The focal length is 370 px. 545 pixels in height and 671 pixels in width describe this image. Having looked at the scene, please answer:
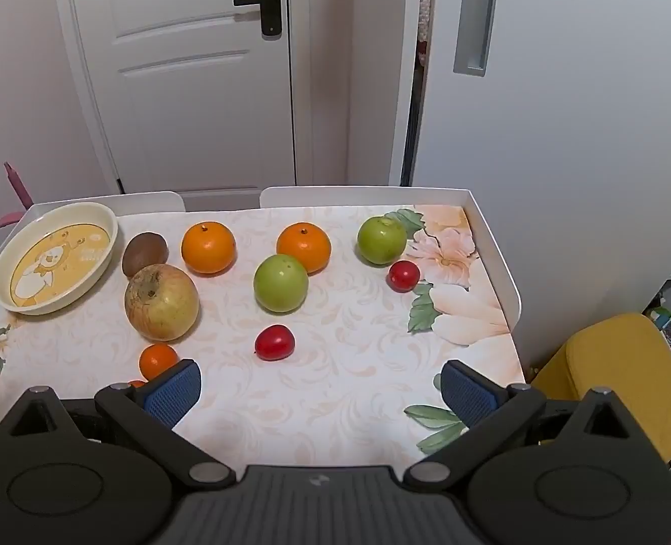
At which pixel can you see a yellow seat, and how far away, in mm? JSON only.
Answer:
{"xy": [625, 373], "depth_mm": 668}

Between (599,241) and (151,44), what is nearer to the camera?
(599,241)

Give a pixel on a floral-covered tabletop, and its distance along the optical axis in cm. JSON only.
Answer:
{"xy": [343, 408], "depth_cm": 30.5}

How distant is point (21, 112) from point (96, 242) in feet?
2.894

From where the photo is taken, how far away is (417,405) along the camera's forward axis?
0.308 meters

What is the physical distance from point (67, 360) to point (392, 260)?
375 mm

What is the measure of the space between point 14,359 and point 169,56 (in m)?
1.150

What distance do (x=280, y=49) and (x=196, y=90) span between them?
33.3 centimetres

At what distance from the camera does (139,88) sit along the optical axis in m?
1.121

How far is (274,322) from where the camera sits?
0.367 meters

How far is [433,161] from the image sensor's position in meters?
0.528

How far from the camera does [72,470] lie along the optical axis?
0.046 m

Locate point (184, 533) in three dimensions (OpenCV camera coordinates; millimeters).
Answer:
(-21, 37, 40)

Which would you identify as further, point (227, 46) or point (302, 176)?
point (302, 176)

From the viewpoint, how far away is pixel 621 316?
2.584 ft

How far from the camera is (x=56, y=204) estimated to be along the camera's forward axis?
0.450 meters

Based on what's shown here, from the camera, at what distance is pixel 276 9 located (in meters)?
0.963

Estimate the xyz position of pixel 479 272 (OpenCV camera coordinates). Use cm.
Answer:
(17.1, -0.1, 42.2)

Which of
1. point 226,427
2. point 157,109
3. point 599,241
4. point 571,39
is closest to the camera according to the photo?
point 226,427
